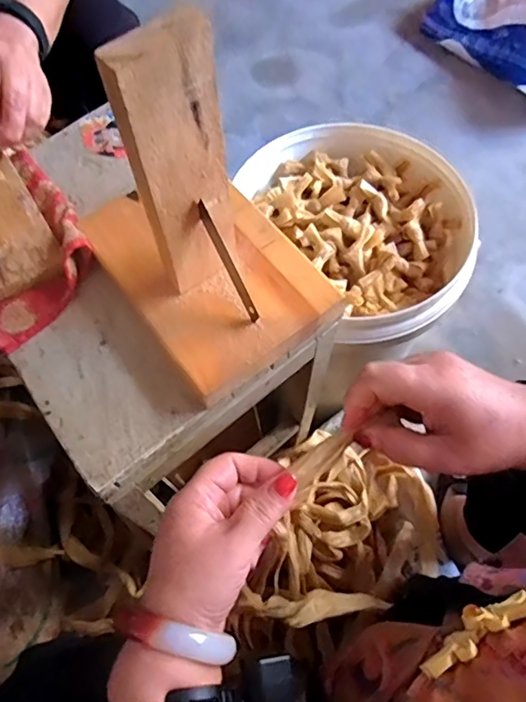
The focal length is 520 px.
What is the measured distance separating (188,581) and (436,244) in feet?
1.732

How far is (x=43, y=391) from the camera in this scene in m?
0.420

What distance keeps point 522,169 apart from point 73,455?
1107 mm

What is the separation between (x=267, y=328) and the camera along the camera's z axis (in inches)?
16.17

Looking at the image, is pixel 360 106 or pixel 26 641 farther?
pixel 360 106

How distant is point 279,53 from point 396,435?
126.3 centimetres

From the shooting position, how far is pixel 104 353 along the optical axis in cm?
43.4

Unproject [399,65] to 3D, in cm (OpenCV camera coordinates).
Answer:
(33.6, -70.4, 135.0)

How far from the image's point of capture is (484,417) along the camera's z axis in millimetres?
304

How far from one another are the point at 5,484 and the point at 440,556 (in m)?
0.580

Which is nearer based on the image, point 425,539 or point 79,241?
point 79,241

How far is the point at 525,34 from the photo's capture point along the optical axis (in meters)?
1.223

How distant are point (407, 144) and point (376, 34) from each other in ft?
2.871

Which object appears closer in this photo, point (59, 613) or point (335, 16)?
point (59, 613)

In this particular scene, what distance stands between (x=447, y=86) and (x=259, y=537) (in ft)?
4.429

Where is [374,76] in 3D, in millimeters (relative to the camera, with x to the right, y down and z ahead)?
(270, -668, 1332)

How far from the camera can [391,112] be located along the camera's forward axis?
131.6 cm

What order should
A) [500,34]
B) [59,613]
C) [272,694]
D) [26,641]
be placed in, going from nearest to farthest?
[272,694], [26,641], [59,613], [500,34]

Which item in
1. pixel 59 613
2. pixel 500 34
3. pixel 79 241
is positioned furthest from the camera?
pixel 500 34

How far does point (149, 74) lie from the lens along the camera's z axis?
0.269 meters

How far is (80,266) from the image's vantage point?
464 millimetres

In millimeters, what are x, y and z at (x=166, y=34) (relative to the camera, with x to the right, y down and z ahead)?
(-48, -156, 265)

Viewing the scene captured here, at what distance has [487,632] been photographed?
0.277m
